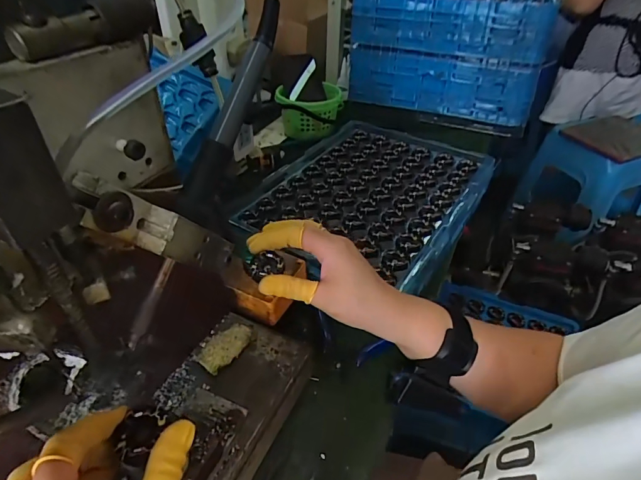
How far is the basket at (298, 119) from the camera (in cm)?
78.0
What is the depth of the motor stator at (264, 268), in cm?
36.7
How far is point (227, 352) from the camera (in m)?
0.36
